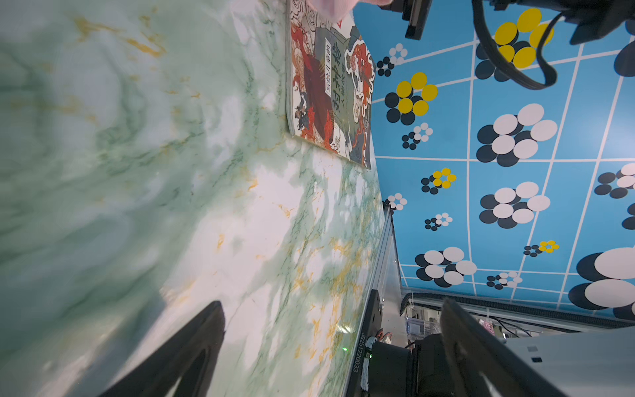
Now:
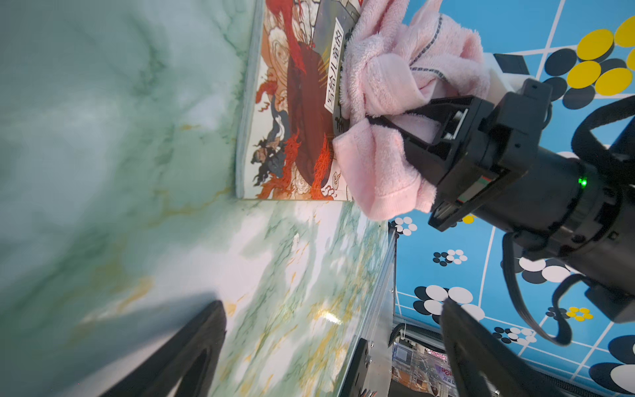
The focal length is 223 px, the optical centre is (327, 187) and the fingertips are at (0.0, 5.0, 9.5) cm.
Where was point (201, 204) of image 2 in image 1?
[271, 147]
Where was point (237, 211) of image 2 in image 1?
[285, 156]
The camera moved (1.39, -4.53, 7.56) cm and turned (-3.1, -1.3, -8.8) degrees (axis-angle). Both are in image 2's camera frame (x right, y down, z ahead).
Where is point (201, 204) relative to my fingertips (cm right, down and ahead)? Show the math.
Match in image 1: (271, 147)
Lens distortion: small
With the camera's turn undone = (271, 147) rotated by (3.1, 1.3, 8.8) degrees = (283, 127)
Shift in x = 283 − 201 = 82 px
Pixels from centre = 283 − 327 = -44 px
Depth = (focal length × move right − pixels from centre × move ahead) ÷ shift = (223 × 1.39 − (-44) × 7.56) ÷ 82 = (309.97 − (-332.64)) ÷ 82 = 642.61 ÷ 82 = 7.8 cm
Right of the camera = (x − centre x) × depth ÷ focal length = (201 − 327) × 7.8 ÷ 223 = -4.4 cm
Down from the camera = (y − centre y) × depth ÷ focal length = (204 − 187) × 7.8 ÷ 223 = 0.6 cm
Offset = (right, down, depth) − fingertips = (-4.4, 0.6, 7.8) − (0.0, 5.0, 9.5) = (-4.4, -4.4, -1.7) cm
Between the fingers? no
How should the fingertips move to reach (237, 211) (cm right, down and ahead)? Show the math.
Match in image 1: (285, 156)
Lens distortion: small
With the camera's turn undone = (285, 156) rotated by (3.1, 1.3, 8.8) degrees = (296, 138)
Shift in y = 138 − 211 = -73 px
Pixels from centre = 138 − 187 = -49 px
Depth = (focal length × move down − pixels from centre × move ahead) ÷ shift = (223 × (-4.53) − (-49) × 7.56) ÷ (-73) = (-1010.19 − (-370.44)) ÷ (-73) = -639.75 ÷ (-73) = 8.8 cm
Right of the camera = (x − centre x) × depth ÷ focal length = (237 − 327) × 8.8 ÷ 223 = -3.6 cm
Down from the camera = (y − centre y) × depth ÷ focal length = (211 − 187) × 8.8 ÷ 223 = 0.9 cm
Offset = (right, down, depth) − fingertips = (-3.6, 0.9, 8.8) − (0.0, 5.0, 9.5) = (-3.6, -4.1, -0.7) cm
Between the fingers? no
